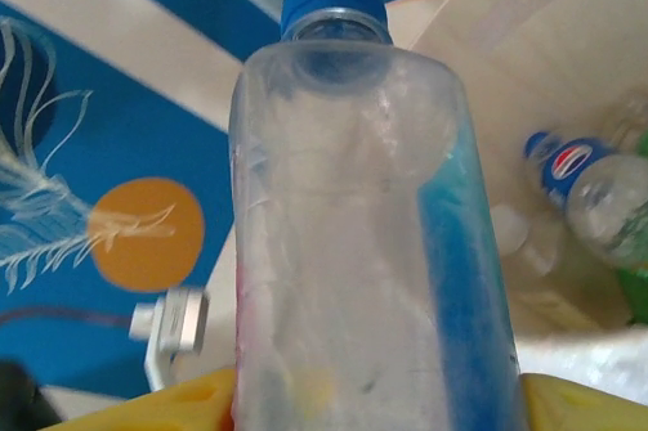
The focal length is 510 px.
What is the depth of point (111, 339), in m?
0.68
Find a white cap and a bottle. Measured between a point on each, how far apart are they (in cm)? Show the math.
White cap: pixel (510, 227), depth ≈ 34.3 cm
Bottle: pixel (379, 413), depth ≈ 7.3 cm
Offset across the image ≈ 8.9 cm
Depth offset = 34.3 − 7.3 = 27.0 cm
Total distance = √(offset across the image² + depth offset²) = √(8.9² + 27.0²) = 28.4 cm
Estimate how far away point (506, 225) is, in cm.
34.3
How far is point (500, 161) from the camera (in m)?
0.40
